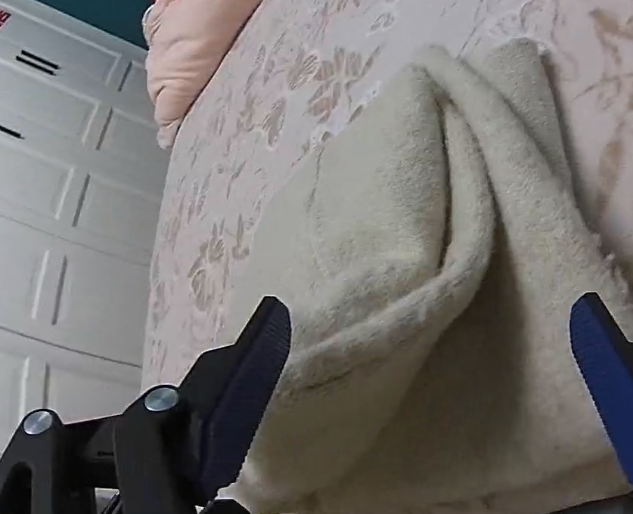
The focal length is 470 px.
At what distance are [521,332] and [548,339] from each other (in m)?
0.01

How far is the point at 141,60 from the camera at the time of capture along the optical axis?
2.25 meters

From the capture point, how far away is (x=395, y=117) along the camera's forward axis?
23.6 cm

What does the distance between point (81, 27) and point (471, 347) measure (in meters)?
2.62

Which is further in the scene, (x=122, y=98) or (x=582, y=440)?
(x=122, y=98)

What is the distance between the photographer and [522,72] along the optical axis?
0.22 m

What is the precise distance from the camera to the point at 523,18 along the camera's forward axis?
0.819 ft

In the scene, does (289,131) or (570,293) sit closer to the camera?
(570,293)

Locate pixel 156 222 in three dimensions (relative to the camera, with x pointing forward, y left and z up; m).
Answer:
(1.868, 0.670, 0.121)

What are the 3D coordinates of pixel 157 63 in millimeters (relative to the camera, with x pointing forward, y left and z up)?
(1232, 488, 529)

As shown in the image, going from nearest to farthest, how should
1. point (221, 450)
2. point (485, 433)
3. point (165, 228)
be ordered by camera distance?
point (221, 450)
point (485, 433)
point (165, 228)

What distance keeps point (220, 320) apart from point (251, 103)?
35.8cm

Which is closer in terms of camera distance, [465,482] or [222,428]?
[222,428]

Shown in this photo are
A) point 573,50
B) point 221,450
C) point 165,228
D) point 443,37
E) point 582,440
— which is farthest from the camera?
point 165,228

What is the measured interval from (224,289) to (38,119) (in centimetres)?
167.6

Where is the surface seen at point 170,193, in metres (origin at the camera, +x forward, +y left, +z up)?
(1.094, 0.358, 0.141)

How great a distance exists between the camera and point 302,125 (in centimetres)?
51.6

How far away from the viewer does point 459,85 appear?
225mm

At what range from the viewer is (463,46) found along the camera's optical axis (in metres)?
0.30

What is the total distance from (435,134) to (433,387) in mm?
120

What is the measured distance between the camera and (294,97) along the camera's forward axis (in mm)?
563

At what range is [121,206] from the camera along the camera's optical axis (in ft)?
5.91

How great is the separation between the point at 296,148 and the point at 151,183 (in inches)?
63.55
